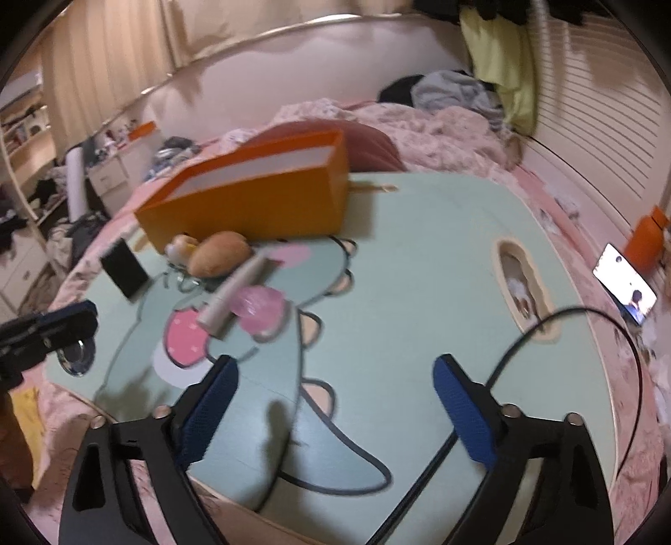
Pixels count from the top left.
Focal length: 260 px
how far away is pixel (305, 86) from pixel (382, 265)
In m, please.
1.319 metres
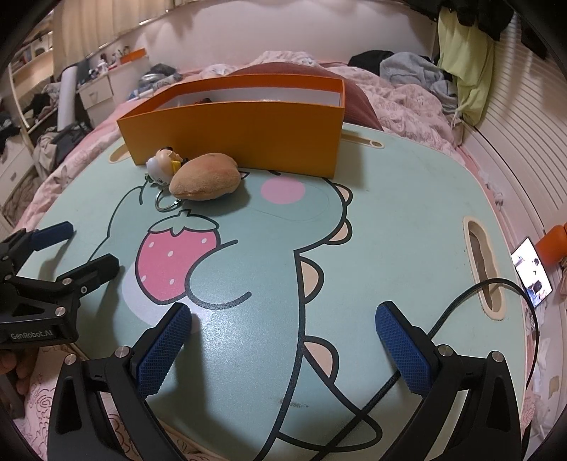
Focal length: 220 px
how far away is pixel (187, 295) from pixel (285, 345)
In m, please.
0.064 metres
